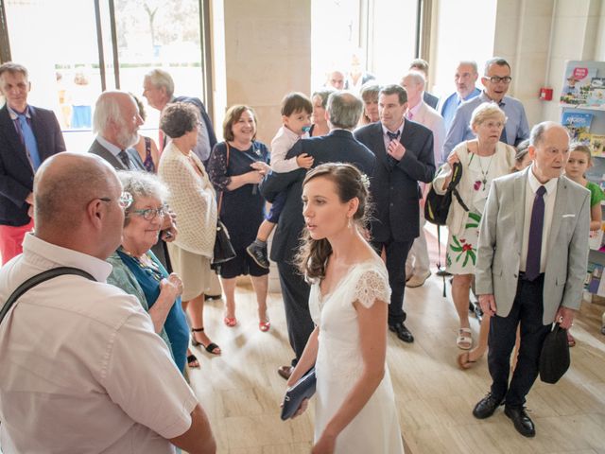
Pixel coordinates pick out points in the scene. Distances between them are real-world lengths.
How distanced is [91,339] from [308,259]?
1087mm

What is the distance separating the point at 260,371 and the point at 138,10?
441cm

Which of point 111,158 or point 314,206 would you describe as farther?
point 111,158

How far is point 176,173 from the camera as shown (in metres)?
3.43

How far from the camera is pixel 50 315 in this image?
127cm

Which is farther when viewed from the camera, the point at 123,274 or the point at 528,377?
the point at 528,377

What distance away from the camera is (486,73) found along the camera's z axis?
179 inches

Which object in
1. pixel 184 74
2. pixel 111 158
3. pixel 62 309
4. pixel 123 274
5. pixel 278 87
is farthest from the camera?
pixel 184 74

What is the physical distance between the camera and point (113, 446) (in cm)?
141

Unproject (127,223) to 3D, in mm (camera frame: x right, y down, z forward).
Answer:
(-611, -12, 2014)

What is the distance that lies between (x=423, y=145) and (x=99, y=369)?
2982mm

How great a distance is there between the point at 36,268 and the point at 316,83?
302 inches

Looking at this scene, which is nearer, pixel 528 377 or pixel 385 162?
pixel 528 377

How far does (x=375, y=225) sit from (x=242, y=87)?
198 cm

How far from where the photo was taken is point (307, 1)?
5039 millimetres

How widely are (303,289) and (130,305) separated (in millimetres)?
1978

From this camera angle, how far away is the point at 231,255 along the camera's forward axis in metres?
3.72

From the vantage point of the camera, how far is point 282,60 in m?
5.11

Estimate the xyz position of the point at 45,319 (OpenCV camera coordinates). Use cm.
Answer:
(-56, 20, 127)

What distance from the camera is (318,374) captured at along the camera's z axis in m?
2.12

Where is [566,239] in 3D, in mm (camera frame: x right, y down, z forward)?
(1303, 63, 2850)

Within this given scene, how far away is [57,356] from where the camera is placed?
127 cm

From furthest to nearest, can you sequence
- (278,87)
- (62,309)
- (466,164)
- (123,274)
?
1. (278,87)
2. (466,164)
3. (123,274)
4. (62,309)
